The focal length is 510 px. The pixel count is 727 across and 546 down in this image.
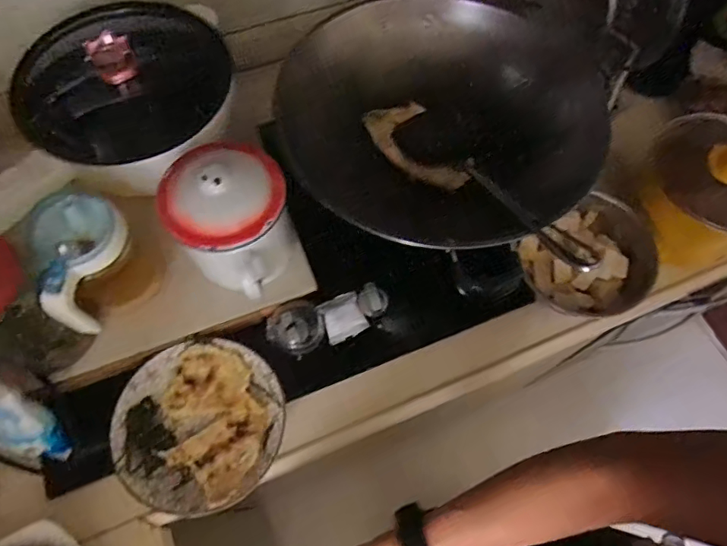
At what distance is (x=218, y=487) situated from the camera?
54.0cm

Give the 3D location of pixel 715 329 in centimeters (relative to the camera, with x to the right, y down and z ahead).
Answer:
(96.5, 15.5, 136.7)

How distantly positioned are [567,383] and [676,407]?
288 mm

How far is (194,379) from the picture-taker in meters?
0.59

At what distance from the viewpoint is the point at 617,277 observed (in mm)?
594

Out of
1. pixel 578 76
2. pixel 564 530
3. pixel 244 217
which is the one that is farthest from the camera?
pixel 578 76

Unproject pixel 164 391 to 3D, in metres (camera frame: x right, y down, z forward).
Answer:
(-0.223, 0.133, 0.582)

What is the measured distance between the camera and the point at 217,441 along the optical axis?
0.56m

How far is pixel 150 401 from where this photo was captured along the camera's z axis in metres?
0.58

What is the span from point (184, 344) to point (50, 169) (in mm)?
228

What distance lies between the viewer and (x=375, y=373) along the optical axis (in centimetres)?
125.4

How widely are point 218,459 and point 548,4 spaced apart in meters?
0.74

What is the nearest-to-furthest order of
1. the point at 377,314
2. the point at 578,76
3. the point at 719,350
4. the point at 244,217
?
1. the point at 244,217
2. the point at 377,314
3. the point at 578,76
4. the point at 719,350

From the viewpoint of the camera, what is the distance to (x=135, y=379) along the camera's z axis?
57.5 cm

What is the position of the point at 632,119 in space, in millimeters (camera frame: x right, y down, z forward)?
(398, -228, 744)

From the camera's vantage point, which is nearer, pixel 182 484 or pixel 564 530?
pixel 564 530

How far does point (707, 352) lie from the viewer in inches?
53.28

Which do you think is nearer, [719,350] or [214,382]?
[214,382]

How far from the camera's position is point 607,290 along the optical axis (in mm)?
595

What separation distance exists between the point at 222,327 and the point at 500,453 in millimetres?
1116

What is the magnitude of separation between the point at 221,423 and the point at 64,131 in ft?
1.25

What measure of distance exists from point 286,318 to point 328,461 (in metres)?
0.78

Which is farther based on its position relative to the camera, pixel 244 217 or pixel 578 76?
pixel 578 76
